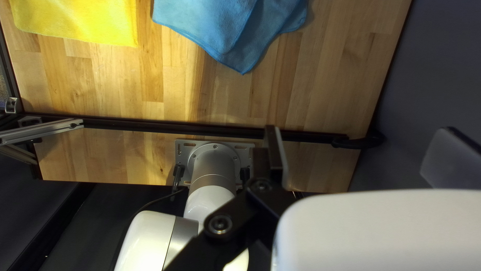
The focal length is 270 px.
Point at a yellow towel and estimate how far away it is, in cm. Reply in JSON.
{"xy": [92, 21], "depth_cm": 48.9}
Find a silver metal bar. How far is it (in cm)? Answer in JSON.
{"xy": [14, 135], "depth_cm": 47.3}
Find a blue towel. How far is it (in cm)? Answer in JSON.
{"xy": [233, 26], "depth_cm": 49.2}
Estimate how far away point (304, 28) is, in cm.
52.8
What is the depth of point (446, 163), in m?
0.13
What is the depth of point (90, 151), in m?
0.60
